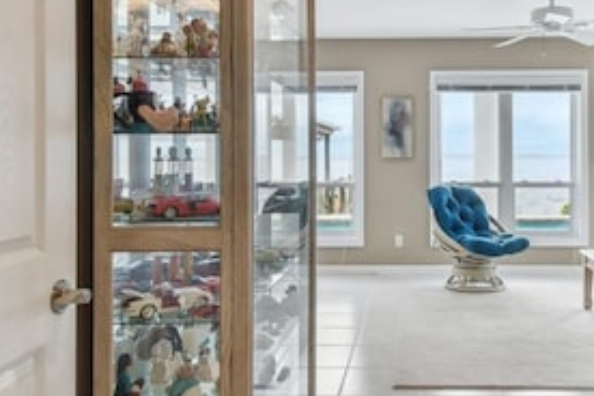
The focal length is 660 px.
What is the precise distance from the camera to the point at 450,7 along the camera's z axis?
212 inches

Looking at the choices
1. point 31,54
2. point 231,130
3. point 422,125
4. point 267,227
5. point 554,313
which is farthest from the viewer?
point 422,125

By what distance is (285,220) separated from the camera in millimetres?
2413

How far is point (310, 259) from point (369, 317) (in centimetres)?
242

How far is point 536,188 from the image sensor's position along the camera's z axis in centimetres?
683

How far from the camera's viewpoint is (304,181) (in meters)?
2.79

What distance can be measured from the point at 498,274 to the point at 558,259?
81 centimetres

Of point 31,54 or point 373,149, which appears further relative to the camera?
point 373,149

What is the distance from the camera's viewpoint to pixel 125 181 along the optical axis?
1.83 m

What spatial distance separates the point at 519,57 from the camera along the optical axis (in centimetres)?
670

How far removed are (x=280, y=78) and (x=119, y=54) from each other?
631 mm

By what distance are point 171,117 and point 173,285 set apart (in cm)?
45

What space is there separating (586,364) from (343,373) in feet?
4.77

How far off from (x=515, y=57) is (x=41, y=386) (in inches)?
248

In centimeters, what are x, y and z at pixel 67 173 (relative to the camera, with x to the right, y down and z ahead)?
(-47, -6, 149)

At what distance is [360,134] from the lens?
23.2 feet

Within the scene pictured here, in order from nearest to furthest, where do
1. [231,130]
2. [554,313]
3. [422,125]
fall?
[231,130] → [554,313] → [422,125]

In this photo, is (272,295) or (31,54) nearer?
(31,54)

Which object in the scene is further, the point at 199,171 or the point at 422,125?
the point at 422,125

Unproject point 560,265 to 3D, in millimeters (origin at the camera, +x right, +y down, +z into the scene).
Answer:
(2832, 732, 6746)

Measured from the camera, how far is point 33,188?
4.47 ft

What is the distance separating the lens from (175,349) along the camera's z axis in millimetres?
1876

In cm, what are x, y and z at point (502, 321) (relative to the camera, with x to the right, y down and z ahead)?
(157, 94, 488)
